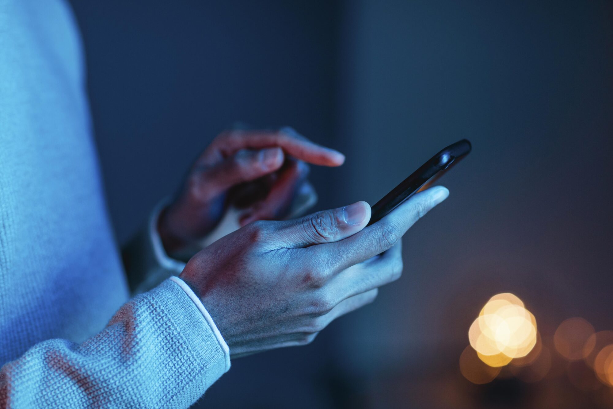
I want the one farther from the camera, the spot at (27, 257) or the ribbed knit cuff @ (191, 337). The farther one is the spot at (27, 257).
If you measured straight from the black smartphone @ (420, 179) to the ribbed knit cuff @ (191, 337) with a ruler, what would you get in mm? Estimated: 178 mm.
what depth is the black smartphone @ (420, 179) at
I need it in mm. Depth: 317 mm.
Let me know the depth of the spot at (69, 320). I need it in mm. It's about 394 mm away.
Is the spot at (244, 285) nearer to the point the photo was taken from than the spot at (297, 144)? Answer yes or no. yes
